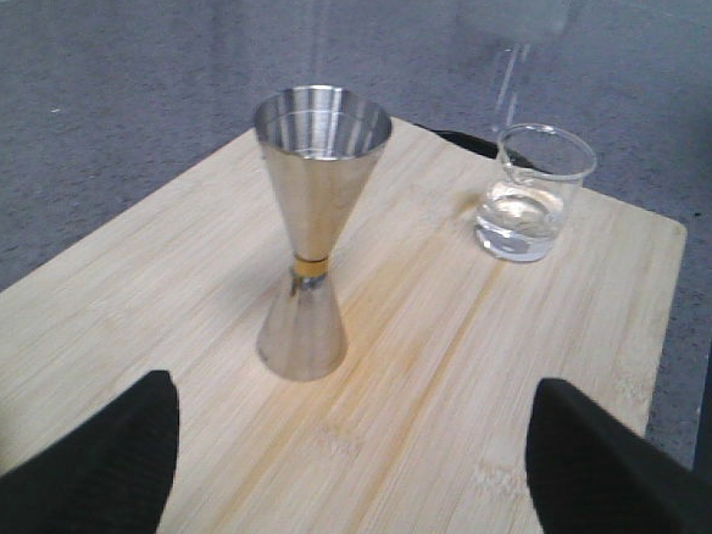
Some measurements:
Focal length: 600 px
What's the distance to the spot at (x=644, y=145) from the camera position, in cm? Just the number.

48.0

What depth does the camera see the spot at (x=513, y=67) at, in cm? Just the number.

56.3

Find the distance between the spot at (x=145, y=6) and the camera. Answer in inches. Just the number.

22.8

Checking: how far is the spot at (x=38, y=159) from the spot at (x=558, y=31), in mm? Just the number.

526

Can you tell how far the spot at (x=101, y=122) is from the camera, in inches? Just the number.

16.8

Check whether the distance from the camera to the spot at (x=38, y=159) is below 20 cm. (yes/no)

no

